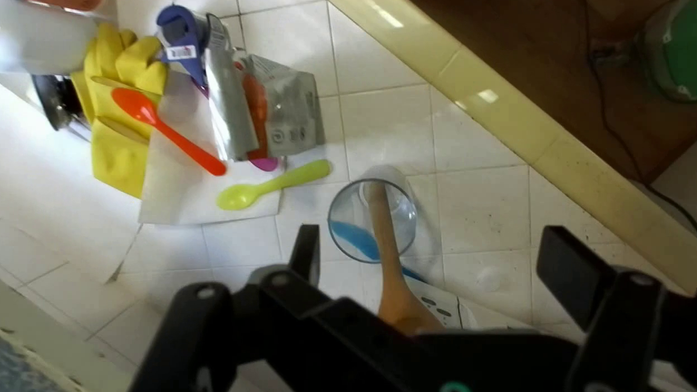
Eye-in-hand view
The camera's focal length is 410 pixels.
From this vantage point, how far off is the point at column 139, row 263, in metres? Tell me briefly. Roughly 0.605 m from the viewpoint.
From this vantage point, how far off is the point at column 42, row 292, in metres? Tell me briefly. Roughly 0.566 m from the viewpoint.
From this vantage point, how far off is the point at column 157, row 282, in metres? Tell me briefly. Roughly 0.609 m from the viewpoint.
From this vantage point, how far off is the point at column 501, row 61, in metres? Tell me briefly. Roughly 1.334 m from the viewpoint.
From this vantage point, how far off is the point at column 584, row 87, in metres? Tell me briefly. Roughly 1.316 m from the viewpoint.
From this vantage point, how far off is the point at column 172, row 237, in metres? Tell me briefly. Roughly 0.583 m from the viewpoint.
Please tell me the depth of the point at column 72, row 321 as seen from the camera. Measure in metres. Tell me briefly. 0.546 m or so.
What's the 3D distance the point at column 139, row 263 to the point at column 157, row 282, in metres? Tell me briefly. That's roughly 0.038 m.
